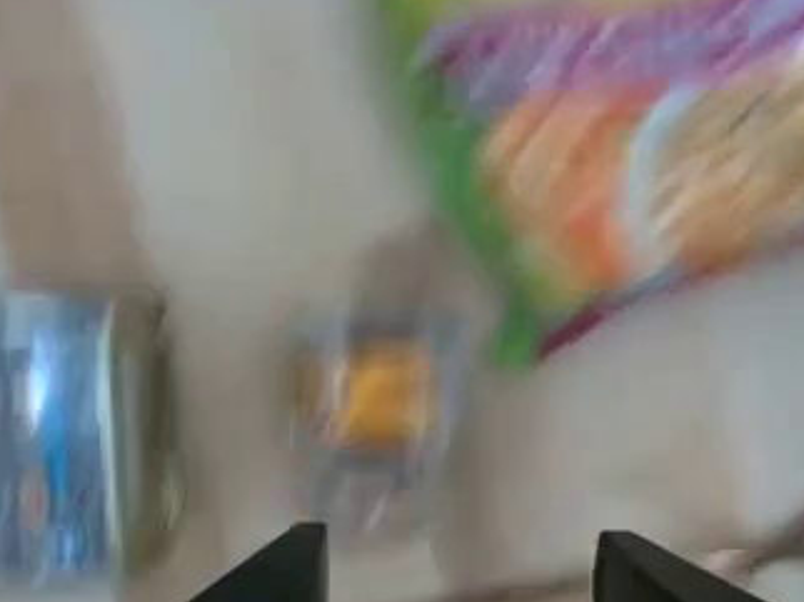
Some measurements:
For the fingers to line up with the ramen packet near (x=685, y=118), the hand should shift 5.4cm right.
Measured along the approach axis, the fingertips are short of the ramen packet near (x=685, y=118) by 9.2cm.
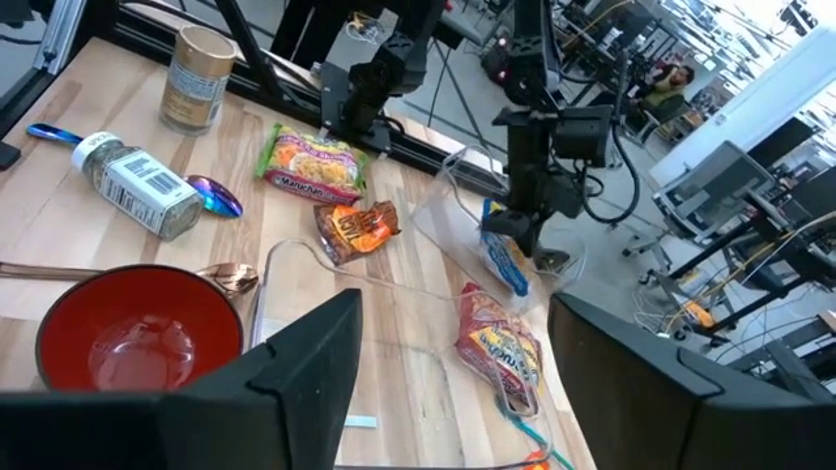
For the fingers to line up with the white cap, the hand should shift 29.8cm left.
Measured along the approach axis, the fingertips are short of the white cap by 29.0cm.
